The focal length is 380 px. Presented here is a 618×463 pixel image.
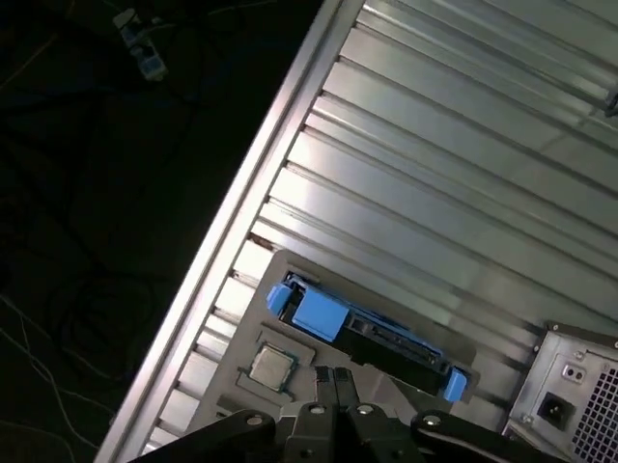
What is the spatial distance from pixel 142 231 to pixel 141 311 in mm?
247

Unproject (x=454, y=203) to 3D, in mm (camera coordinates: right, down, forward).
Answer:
(145, -33, 379)

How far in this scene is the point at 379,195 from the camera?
377 mm

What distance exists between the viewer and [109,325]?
1165 millimetres

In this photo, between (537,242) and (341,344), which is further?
(537,242)

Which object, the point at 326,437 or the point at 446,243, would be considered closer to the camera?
the point at 326,437

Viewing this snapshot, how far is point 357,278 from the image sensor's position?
373 mm

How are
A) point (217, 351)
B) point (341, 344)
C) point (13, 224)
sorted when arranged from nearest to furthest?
point (341, 344) < point (217, 351) < point (13, 224)

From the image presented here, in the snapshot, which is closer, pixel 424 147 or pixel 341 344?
pixel 341 344

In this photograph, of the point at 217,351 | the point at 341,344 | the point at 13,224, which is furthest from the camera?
the point at 13,224

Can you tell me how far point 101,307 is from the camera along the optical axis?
1.165 meters

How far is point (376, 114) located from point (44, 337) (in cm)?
125.1

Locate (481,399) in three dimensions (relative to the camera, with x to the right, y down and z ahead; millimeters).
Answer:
(169, 160, 371)

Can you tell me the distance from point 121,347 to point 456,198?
113.4cm

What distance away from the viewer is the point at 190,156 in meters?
1.195

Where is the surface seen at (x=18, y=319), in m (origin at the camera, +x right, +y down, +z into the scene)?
(-0.889, 0.256, 1.156)

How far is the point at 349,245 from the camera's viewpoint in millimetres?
375

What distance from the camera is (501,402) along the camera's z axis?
371 mm

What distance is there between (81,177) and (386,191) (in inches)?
44.00

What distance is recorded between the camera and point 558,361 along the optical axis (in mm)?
353

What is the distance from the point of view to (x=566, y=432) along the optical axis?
1.019ft

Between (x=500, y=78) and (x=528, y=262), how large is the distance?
19.0cm

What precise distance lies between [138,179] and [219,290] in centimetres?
95.2
